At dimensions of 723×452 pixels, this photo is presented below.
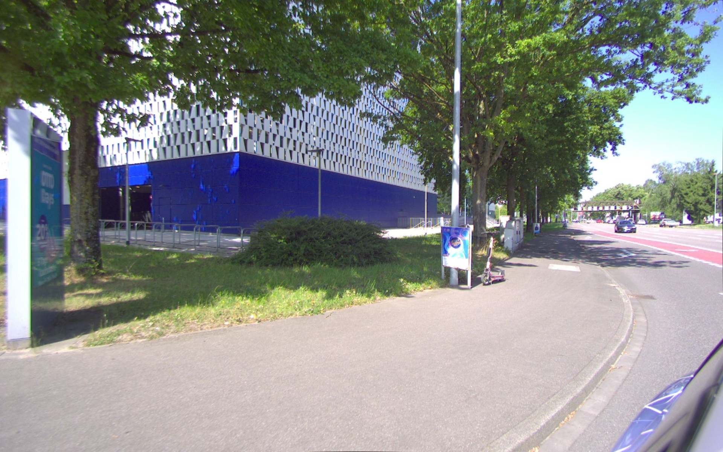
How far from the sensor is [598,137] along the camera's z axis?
20.0 meters

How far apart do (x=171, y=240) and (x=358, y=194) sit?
19.9 meters

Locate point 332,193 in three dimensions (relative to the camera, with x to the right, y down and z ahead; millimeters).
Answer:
(-1999, -2278, 30852)

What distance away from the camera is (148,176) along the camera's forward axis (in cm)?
2581

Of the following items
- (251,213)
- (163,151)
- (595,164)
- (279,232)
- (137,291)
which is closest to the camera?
(137,291)

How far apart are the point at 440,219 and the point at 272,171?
34.9 m

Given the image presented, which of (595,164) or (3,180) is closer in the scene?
(3,180)

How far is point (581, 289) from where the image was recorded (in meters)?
8.04

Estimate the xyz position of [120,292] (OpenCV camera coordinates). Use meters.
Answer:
(-4.09, 1.17, 6.46)

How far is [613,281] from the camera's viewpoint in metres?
9.23

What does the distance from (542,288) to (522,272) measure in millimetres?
2650

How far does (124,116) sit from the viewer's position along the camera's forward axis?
24.9ft

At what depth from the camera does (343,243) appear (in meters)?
10.8

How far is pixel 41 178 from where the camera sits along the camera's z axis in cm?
422

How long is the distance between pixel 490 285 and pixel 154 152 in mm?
24557

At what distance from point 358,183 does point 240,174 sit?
1475 cm

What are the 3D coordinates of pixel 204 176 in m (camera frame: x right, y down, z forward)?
(-9.41, -2.69, 23.16)

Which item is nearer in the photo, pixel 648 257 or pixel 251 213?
pixel 648 257

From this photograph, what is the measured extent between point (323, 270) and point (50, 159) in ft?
19.5

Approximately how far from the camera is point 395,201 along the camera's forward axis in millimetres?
42848

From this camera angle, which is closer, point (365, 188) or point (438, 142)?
point (438, 142)

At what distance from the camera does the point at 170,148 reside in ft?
80.7

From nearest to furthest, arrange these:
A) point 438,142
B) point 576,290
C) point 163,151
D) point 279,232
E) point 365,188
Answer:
1. point 576,290
2. point 279,232
3. point 438,142
4. point 163,151
5. point 365,188
